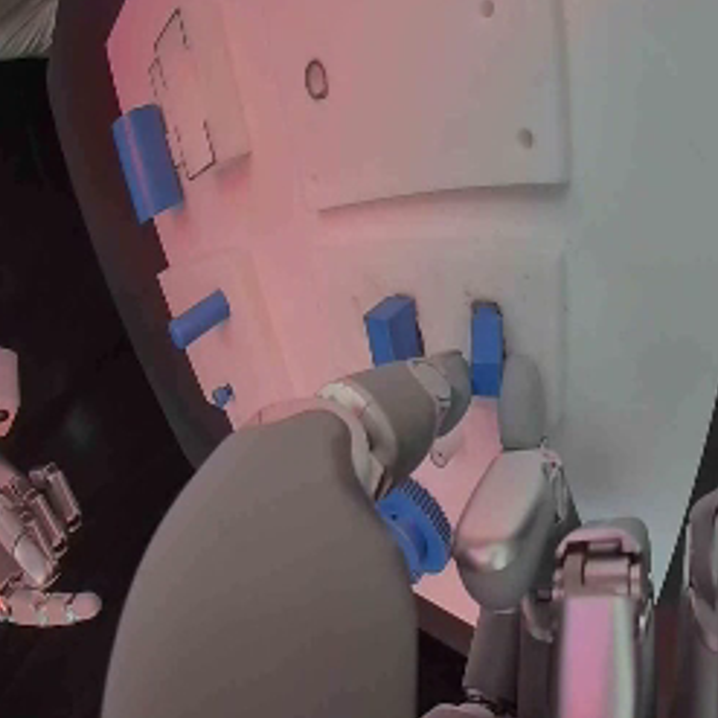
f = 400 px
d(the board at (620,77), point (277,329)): 209 mm
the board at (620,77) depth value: 81 mm
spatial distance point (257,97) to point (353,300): 93 mm
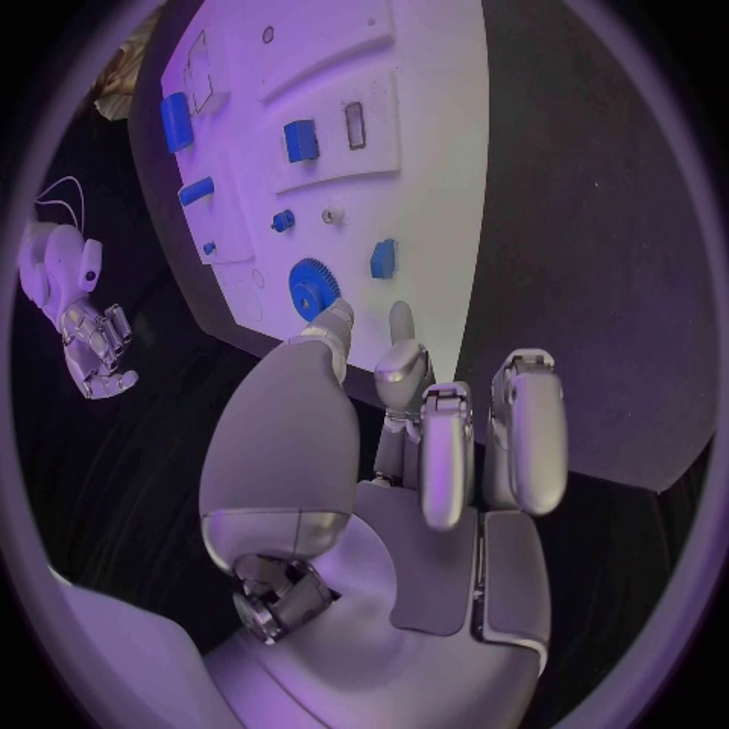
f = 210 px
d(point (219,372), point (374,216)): 1067 mm
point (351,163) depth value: 113 mm
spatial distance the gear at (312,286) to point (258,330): 203 mm
